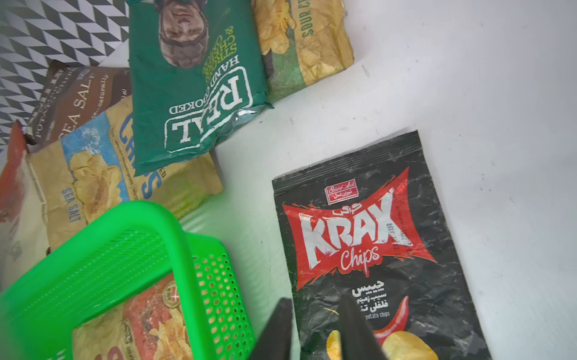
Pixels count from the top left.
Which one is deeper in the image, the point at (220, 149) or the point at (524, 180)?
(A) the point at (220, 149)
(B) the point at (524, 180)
(A) the point at (220, 149)
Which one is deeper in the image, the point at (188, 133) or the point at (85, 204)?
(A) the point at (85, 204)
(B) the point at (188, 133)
(A) the point at (85, 204)
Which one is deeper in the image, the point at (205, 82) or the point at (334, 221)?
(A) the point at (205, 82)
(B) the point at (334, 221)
(A) the point at (205, 82)
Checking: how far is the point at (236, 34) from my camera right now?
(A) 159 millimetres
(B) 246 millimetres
(B) 246 millimetres
